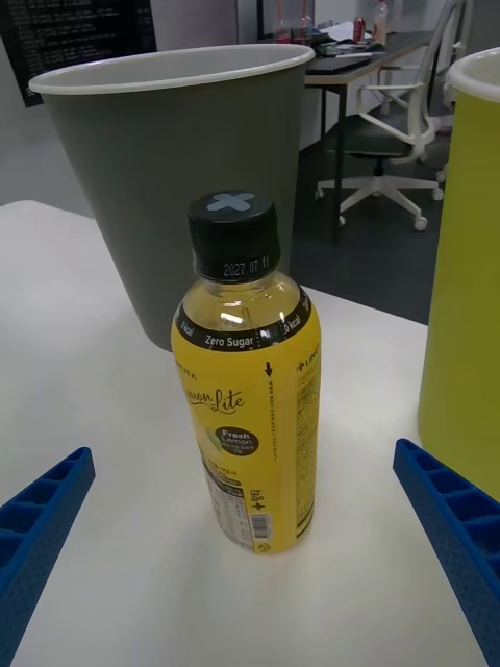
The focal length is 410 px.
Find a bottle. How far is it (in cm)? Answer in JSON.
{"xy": [247, 392], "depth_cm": 15.3}
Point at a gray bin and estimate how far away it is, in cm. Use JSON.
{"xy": [155, 177], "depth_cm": 26.7}
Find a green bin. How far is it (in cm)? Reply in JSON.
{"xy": [468, 261], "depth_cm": 18.7}
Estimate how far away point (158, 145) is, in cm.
25.2
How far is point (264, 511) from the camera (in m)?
0.208
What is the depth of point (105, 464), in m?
0.308
